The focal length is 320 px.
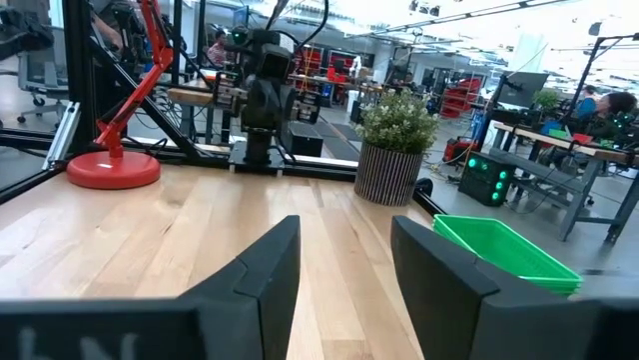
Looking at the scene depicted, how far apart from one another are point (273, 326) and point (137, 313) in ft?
0.129

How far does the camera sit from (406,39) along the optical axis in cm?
487.8

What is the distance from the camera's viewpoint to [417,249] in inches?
3.32

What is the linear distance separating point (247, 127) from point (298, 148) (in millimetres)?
1896

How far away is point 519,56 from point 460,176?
214.3cm

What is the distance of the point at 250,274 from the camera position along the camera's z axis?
0.066 metres

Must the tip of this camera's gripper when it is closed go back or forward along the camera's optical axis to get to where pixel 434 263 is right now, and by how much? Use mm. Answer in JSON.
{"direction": "back", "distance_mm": 34}

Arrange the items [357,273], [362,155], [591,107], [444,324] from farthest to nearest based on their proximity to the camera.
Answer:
[591,107], [362,155], [357,273], [444,324]

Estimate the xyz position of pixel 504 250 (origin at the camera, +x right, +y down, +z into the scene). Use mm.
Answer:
(275, 103, 474)

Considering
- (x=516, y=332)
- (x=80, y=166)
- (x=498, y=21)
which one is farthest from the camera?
(x=498, y=21)

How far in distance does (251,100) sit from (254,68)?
5.9 centimetres

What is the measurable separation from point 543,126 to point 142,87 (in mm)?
3143

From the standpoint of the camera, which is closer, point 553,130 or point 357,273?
point 357,273

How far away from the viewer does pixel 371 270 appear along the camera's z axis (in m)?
0.446

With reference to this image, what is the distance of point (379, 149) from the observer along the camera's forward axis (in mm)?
659

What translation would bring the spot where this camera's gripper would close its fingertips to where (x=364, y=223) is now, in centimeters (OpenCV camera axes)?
(7.3, 5.9, 47.6)

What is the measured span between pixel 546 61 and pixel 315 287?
5103mm

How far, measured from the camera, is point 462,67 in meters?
4.789

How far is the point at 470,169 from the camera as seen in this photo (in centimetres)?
346.9

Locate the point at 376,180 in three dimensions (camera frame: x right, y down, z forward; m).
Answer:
(0.122, 0.000, 0.679)

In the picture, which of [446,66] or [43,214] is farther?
[446,66]

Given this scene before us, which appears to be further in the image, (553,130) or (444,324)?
(553,130)

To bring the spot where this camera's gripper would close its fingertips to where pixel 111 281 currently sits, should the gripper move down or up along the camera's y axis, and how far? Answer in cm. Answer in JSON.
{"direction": "down", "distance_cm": 9.0}

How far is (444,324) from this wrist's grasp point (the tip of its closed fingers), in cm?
4.3

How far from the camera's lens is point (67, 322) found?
3.3 cm

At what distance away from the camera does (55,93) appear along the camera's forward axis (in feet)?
11.112

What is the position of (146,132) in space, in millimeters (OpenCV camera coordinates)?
(-399, -111, 743)
